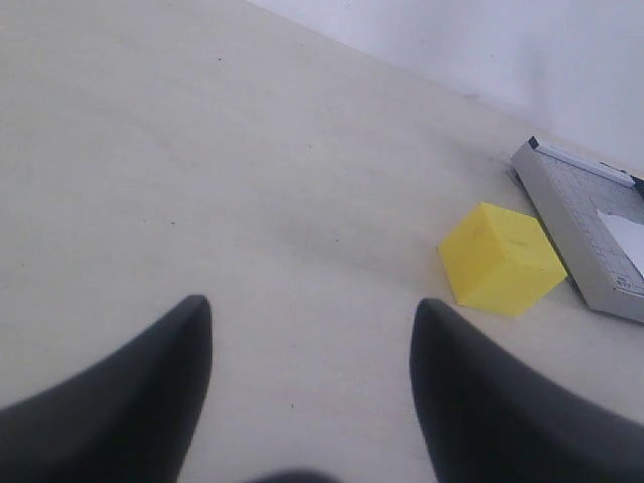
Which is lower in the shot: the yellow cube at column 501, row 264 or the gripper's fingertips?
The gripper's fingertips
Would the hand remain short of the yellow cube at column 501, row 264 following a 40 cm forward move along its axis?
No
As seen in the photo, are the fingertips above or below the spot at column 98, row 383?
Above
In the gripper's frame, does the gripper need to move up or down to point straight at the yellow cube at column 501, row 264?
down
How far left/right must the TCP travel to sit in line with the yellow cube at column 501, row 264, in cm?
13.8 right
